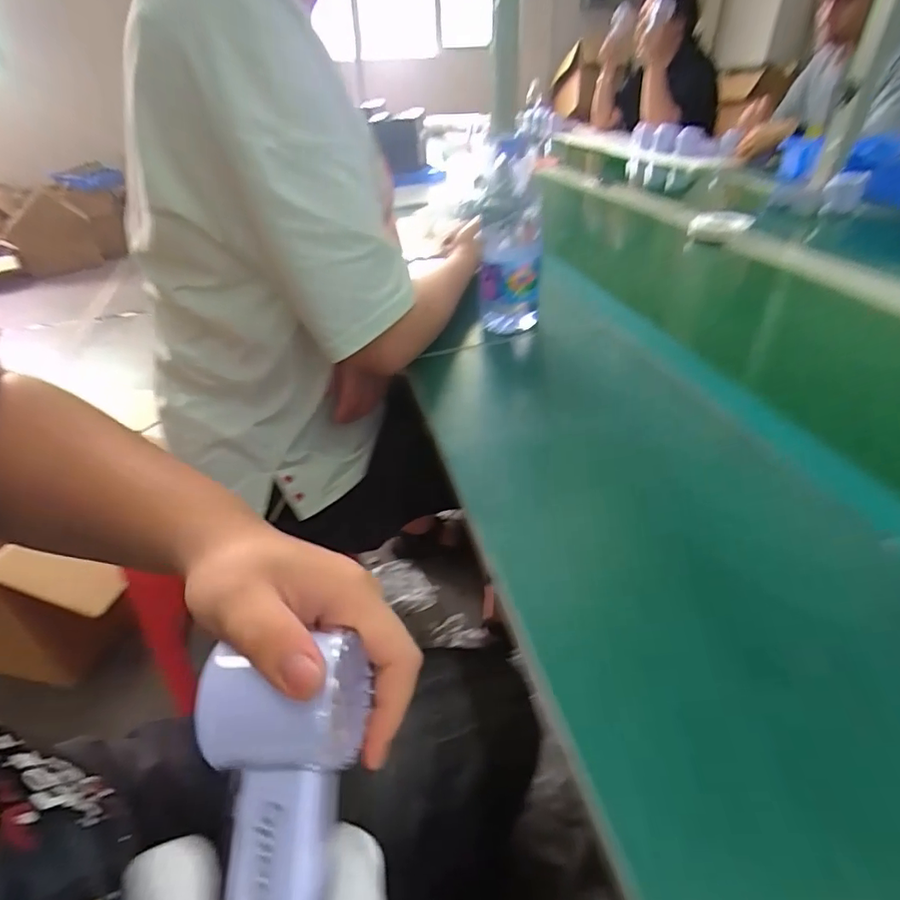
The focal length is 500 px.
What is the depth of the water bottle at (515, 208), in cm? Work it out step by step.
Opposite edges: (526, 111), (511, 336)
True size ≈ 25.1 cm
Apparent size = √((526 − 511)² + (336 − 111)²) = 225 px
Depth = focal length × true size / apparent size = 500 × 25.1 / 225 = 55.8 cm
